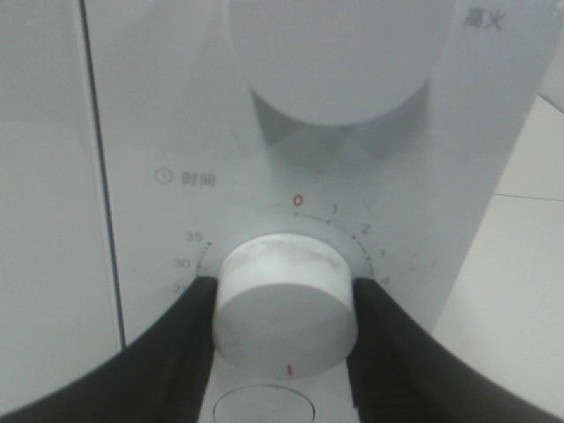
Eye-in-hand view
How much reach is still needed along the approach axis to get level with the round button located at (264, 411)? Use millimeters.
Close to 16 mm.
